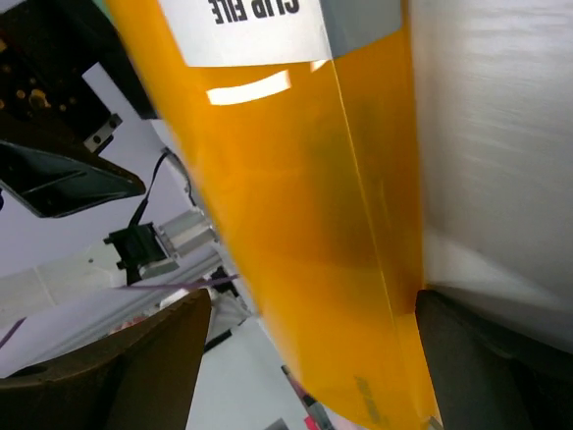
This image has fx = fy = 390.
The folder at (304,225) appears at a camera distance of fourteen centimetres.
